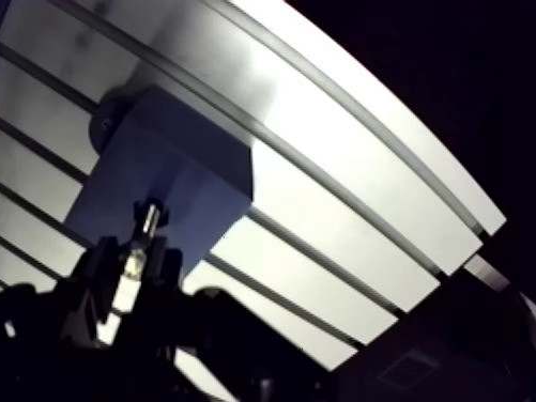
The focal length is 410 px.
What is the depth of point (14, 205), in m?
0.299
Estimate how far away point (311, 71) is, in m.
0.237
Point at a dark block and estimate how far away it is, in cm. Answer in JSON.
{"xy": [175, 160], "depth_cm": 19.3}
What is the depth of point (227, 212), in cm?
20.4
